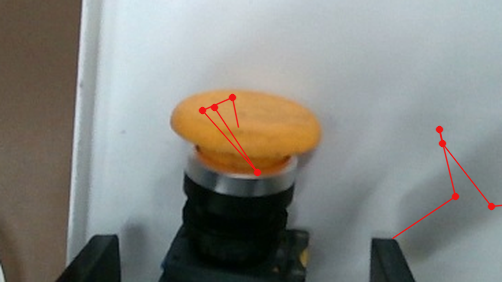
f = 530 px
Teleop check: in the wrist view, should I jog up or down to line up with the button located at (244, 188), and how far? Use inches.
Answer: up: 1.2
